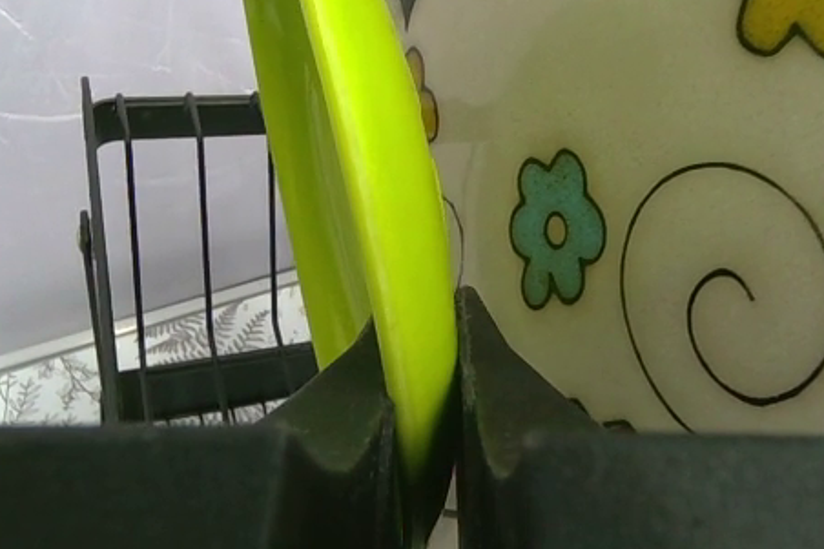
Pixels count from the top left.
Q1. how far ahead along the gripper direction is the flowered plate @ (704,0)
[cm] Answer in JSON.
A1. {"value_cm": 2.7}

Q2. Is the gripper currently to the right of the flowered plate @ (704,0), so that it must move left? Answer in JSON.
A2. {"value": false}

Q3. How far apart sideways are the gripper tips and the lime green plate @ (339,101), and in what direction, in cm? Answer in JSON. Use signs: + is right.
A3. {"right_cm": -1.1}

